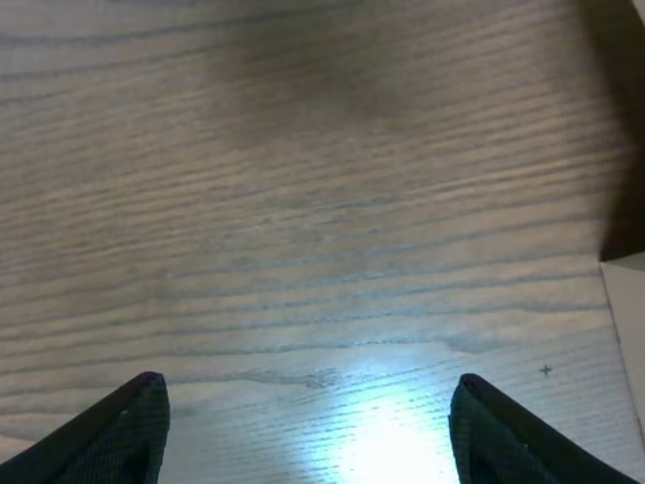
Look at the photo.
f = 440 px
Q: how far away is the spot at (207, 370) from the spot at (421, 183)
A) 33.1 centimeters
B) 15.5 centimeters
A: B
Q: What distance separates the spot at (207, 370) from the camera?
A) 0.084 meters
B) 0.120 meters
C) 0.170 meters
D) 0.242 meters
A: D
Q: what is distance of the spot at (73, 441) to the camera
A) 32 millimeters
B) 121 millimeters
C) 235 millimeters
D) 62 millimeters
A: D
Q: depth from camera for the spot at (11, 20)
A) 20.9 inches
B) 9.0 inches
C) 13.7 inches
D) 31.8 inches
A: B
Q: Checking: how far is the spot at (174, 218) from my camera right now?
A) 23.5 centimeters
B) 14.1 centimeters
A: A
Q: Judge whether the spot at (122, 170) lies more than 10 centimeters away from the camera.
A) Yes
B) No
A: A
